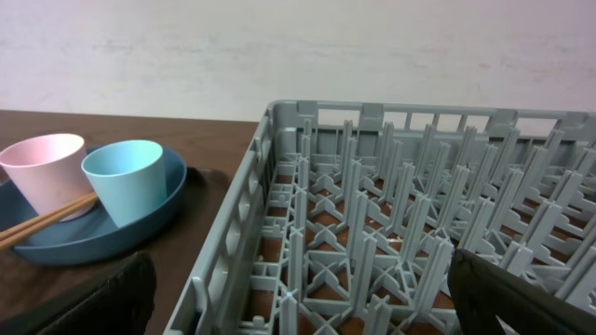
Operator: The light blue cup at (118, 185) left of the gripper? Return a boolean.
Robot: true
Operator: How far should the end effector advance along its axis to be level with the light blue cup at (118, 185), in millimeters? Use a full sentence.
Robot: Ignoring sideways offset, the light blue cup at (118, 185) is ahead of the fingertips along the approach axis by 178 millimeters.
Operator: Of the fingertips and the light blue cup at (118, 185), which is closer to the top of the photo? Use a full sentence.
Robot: The light blue cup at (118, 185) is nearer the top of the photo than the fingertips.
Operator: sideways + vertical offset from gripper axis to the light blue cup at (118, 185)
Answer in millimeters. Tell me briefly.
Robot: It's 168 millimeters left and 64 millimeters down.
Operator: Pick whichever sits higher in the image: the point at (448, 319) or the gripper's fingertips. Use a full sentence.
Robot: The gripper's fingertips are higher in the image.
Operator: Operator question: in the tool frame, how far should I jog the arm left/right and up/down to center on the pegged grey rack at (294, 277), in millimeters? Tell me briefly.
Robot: It's 1 millimeter to the left and 115 millimeters down.
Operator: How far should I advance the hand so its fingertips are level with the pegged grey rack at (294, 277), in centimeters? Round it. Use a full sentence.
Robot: The gripper's remaining advance to be level with the pegged grey rack at (294, 277) is 12 centimeters.
